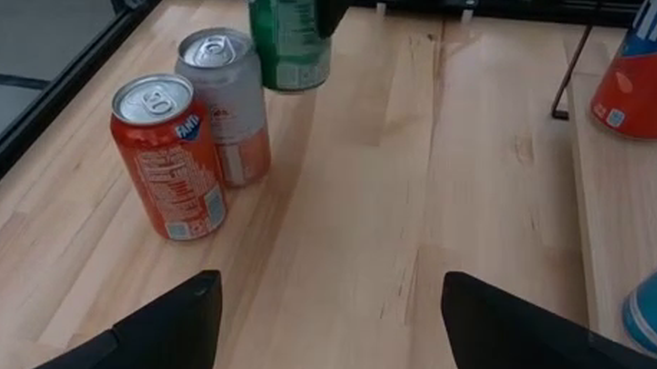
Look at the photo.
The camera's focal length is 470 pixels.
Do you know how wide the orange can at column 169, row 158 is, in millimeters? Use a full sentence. The width of the orange can at column 169, row 158 is 62mm.
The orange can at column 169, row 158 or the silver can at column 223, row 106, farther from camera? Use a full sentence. Ranking the orange can at column 169, row 158 and the silver can at column 223, row 106 by depth, the farther comes out as the silver can.
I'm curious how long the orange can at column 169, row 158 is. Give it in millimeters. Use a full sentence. The overall length of the orange can at column 169, row 158 works out to 124mm.
